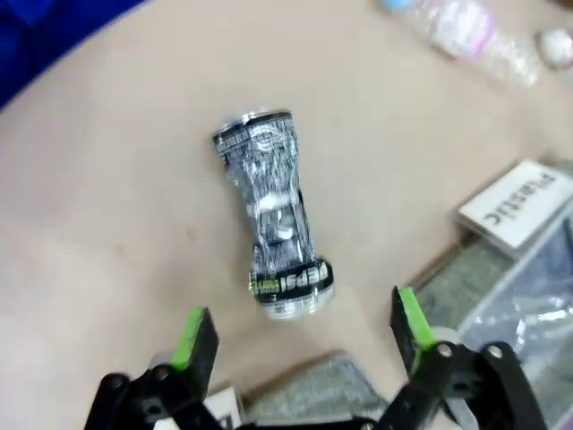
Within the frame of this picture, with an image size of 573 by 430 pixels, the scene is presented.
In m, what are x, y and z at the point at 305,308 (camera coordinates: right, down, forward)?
(0.012, 0.057, 0.203)

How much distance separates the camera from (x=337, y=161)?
252 mm

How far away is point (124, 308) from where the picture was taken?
0.232 m

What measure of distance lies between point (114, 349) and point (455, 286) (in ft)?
0.943

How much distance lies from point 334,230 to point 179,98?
16.0 centimetres

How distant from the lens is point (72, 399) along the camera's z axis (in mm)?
229

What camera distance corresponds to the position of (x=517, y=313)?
0.962 feet

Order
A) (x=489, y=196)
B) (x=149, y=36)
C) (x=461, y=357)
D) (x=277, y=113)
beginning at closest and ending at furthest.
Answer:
(x=461, y=357) < (x=277, y=113) < (x=149, y=36) < (x=489, y=196)

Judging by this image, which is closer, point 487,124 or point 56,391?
point 56,391

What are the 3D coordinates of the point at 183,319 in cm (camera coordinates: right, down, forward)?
(-8.2, 7.9, 24.1)

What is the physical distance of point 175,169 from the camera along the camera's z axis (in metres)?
0.231

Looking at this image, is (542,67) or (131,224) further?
(542,67)

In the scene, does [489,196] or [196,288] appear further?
[489,196]

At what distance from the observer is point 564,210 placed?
20.5 cm

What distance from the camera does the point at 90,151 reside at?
21.8 centimetres

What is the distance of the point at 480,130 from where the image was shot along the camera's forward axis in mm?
275

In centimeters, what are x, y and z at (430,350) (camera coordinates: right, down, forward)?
(4.7, 4.3, 9.4)

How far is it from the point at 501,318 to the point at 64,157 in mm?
448

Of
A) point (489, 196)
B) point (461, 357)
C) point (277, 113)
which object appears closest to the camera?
point (461, 357)

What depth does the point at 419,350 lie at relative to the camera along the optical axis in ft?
0.315

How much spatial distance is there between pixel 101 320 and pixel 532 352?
0.478 m

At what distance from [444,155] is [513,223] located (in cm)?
8.8

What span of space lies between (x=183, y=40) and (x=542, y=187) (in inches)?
13.56
